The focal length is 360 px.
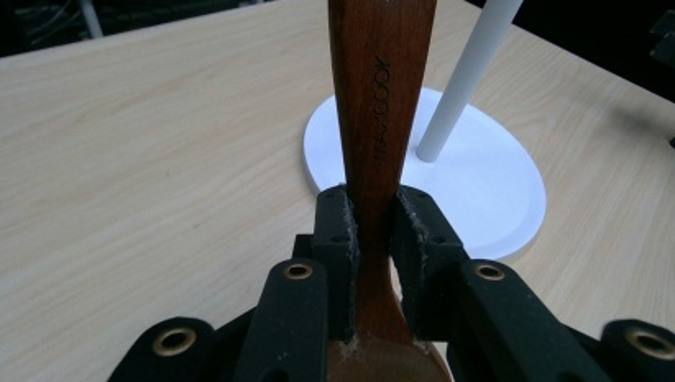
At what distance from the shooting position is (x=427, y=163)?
302 mm

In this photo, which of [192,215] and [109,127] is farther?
[109,127]

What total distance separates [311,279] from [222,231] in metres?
0.184

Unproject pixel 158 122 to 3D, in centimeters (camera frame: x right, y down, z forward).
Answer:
(-14.7, -5.7, 29.4)

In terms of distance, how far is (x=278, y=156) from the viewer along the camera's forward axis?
28.9cm

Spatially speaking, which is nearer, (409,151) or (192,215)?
(192,215)

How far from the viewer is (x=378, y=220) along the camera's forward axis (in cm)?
9.9

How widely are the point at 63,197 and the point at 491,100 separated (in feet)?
1.341

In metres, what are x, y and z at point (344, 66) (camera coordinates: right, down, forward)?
(0.001, -0.027, 0.077)

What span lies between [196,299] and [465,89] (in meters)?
0.223

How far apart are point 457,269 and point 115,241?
219 mm

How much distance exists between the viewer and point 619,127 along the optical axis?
0.416 m

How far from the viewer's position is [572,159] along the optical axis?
14.09 inches

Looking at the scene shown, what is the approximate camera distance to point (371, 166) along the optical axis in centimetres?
8.9

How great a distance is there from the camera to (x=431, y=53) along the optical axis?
457 millimetres

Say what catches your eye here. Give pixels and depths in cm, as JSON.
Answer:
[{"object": "wooden spoon", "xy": [378, 120], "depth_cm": 8.4}]

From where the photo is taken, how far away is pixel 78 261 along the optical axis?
207 mm

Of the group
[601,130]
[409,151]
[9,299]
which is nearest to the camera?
[9,299]
